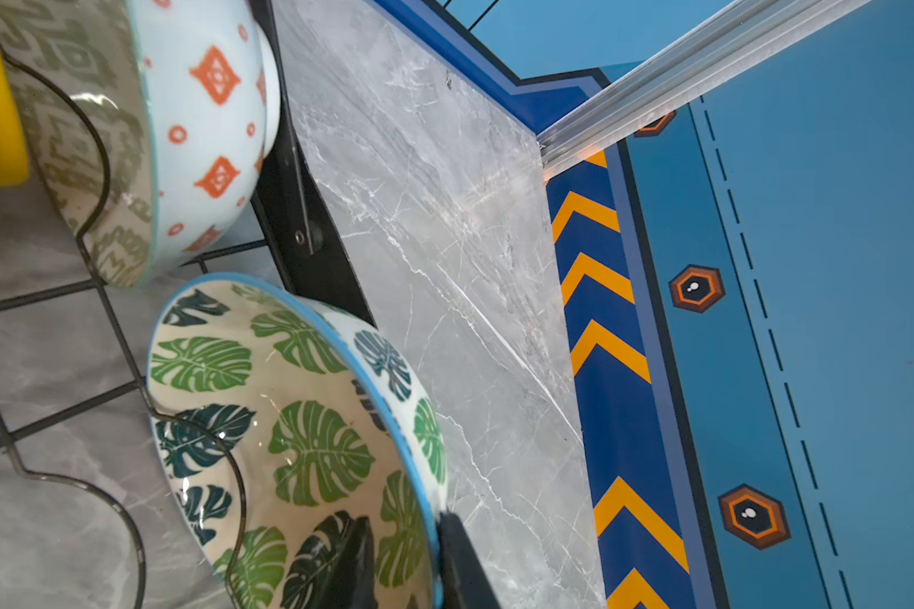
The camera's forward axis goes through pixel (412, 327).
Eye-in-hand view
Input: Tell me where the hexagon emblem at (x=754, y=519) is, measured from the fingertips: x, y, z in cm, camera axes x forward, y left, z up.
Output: (23.5, -30.3, -11.1)
